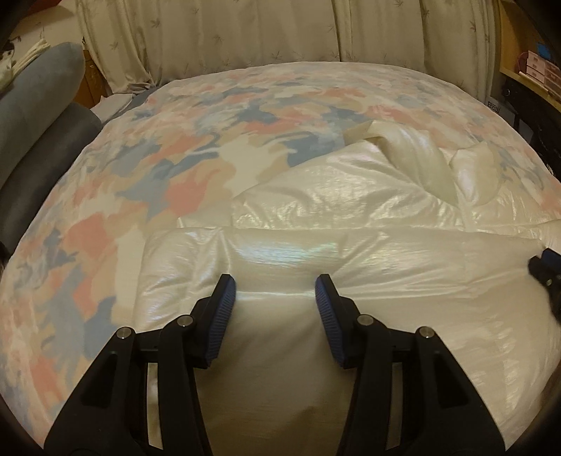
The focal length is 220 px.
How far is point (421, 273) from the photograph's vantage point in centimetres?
15.0

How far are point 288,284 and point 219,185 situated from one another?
17.7 cm

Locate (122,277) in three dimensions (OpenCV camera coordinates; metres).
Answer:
(-0.174, 0.058, 0.190)

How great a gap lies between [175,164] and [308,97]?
0.35m

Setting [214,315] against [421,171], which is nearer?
[214,315]

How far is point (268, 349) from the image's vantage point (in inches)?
4.95

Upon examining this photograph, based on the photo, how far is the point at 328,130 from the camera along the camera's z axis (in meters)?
0.34

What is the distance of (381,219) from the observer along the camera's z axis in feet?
0.61

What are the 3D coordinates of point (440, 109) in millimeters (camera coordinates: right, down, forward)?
(480, -345, 434)

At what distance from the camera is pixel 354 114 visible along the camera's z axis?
1.266ft

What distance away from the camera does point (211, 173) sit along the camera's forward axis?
293 mm

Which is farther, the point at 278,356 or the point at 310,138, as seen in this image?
the point at 310,138

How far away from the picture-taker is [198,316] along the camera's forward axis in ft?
0.30

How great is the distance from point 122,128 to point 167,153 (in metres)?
0.41

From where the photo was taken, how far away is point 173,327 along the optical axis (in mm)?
76

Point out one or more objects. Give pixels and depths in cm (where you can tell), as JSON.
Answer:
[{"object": "large shiny cream puffer jacket", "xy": [316, 246]}, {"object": "pastel patterned cover", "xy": [140, 168], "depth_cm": 33.6}]

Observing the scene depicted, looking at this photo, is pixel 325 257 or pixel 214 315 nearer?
pixel 214 315

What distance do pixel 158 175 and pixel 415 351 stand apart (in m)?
0.38
